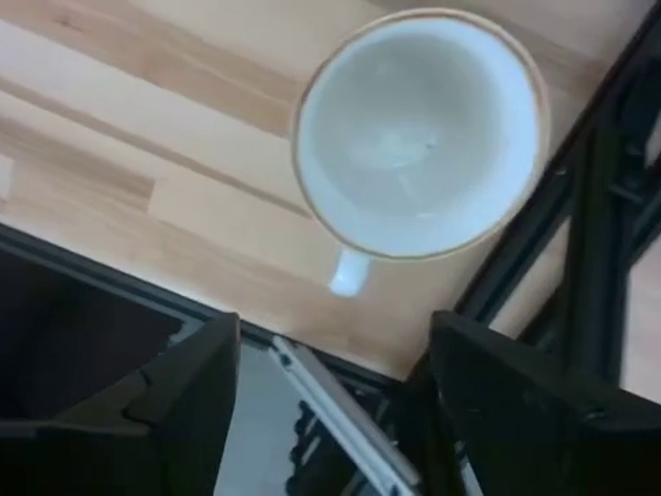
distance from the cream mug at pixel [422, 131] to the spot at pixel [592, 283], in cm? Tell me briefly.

I'd say 12.6 centimetres.

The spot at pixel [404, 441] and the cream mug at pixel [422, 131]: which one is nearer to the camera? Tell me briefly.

I'd say the cream mug at pixel [422, 131].

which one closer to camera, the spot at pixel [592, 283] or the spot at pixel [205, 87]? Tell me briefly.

Looks like the spot at pixel [592, 283].

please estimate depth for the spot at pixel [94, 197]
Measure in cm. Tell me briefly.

About 31.1 centimetres from the camera.

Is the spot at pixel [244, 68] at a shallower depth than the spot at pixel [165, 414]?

no

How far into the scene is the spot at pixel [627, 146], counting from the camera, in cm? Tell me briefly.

Estimated at 24.4 centimetres.

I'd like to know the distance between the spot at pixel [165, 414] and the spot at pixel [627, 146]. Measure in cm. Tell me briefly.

~26.6 centimetres

